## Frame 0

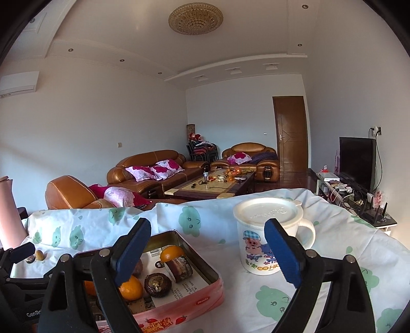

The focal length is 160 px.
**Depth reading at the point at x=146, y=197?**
2.04 meters

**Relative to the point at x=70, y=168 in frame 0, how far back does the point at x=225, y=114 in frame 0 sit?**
2.46 meters

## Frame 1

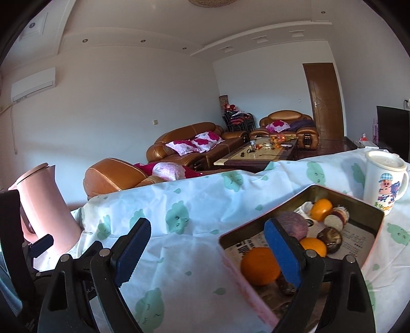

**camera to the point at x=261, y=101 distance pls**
3.76 meters

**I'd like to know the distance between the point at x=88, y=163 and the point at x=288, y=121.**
4.09 meters

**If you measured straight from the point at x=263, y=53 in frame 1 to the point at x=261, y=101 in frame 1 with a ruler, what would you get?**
1.46 meters

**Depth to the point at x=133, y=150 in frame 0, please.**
2.93 meters

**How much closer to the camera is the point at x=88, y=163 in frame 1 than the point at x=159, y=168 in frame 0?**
0.99 meters

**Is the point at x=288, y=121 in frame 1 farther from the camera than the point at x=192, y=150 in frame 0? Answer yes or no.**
No

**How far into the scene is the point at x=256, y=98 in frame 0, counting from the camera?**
3.80 meters

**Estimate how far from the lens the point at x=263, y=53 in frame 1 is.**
3.09 meters

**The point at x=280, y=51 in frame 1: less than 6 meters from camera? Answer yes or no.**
Yes

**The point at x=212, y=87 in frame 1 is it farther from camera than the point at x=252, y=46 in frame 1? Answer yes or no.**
Yes

